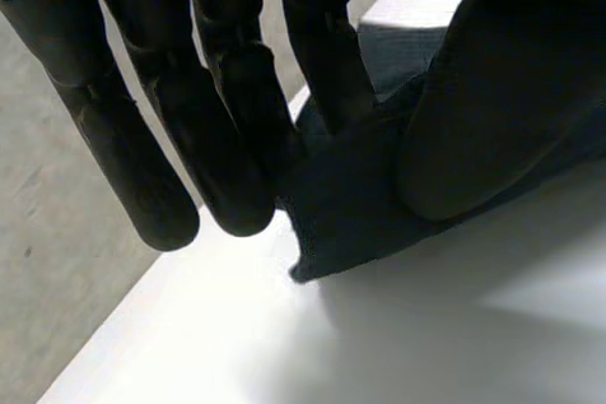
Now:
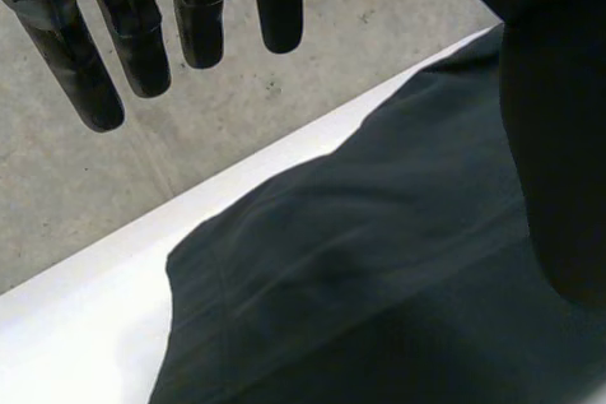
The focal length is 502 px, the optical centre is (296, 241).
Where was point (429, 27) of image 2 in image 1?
out of view
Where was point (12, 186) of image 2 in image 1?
[54, 210]
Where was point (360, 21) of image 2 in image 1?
out of view
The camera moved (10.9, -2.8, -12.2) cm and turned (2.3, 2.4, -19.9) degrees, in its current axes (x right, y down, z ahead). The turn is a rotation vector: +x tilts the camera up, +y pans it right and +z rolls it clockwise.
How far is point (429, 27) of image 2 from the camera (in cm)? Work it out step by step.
In image 1: out of view, so can't triangulate
Depth ≈ 86.7 cm
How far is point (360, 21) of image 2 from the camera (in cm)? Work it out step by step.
In image 1: out of view, so can't triangulate
Depth ≈ 79.9 cm
